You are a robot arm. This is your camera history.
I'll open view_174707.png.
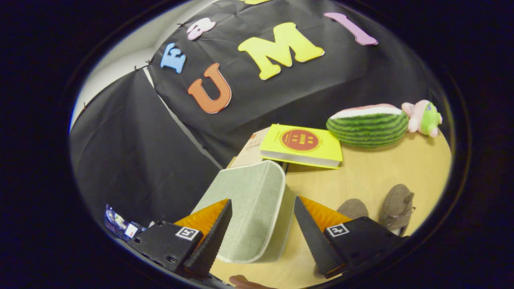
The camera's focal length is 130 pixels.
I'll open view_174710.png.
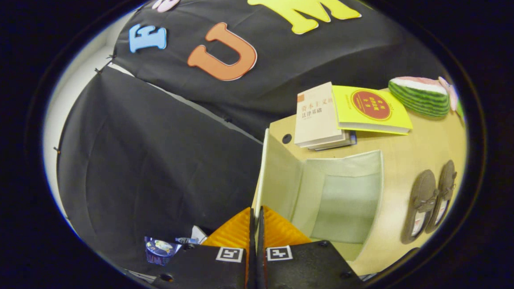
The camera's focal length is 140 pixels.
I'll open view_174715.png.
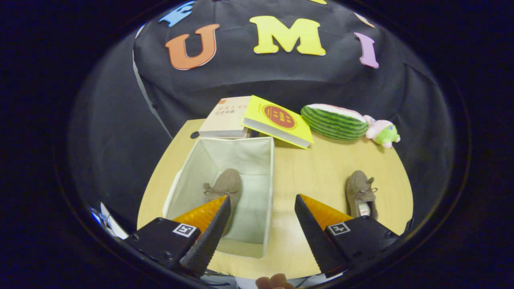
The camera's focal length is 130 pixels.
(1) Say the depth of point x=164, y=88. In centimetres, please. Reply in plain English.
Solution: It's 58.1 cm away.
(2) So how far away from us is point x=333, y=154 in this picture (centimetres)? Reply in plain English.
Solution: 42.3 cm or so.
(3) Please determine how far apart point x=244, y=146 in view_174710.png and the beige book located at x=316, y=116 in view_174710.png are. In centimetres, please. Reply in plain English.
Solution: That's roughly 68.6 cm.
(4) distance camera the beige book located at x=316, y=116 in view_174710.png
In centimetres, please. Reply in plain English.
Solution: I'd estimate 44.9 cm.
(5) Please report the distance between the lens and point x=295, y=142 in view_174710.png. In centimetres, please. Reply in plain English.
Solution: Depth: 46.9 cm.
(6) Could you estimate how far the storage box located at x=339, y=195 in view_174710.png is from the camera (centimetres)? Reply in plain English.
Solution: Close to 35.0 cm.
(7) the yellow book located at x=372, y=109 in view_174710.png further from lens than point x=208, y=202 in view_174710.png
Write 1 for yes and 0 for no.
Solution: 0
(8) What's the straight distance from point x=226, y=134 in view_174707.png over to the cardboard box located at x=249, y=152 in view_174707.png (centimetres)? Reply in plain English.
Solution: The distance is about 42.0 cm.
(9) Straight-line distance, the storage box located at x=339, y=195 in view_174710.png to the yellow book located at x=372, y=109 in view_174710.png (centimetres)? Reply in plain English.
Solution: About 31.2 cm, straight-line.
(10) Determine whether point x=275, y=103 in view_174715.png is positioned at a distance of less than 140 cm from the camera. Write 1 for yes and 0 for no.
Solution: 1
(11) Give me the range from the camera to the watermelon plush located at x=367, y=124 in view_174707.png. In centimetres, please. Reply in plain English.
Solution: It's about 27.2 cm away.
